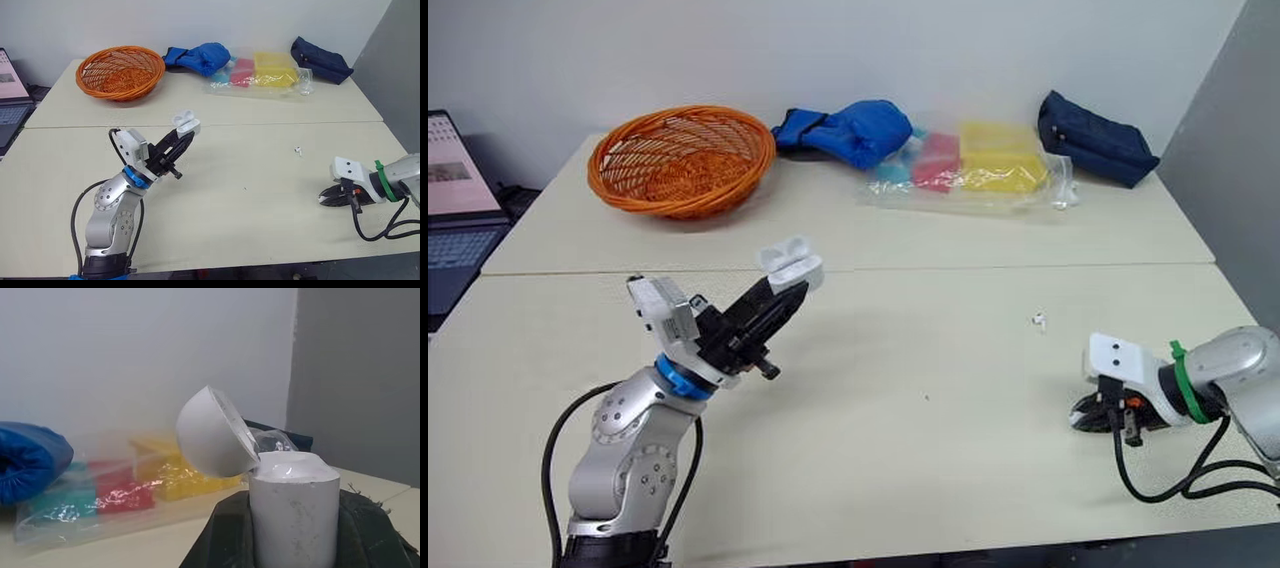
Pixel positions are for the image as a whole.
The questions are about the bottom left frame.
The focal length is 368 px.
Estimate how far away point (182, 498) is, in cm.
48.3
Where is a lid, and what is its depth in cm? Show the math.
Position in the image: (211, 431)
Endpoints: (188, 400), (239, 473)
Size in the image = √((239 − 188)² + (473 − 400)²) = 89 px
Physical size ≈ 2.0 cm
Distance from the camera = focal length × physical size / size in the image = 368 × 2.0 / 89 = 8.3 cm
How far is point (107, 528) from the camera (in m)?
0.410
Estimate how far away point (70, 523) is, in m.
0.384
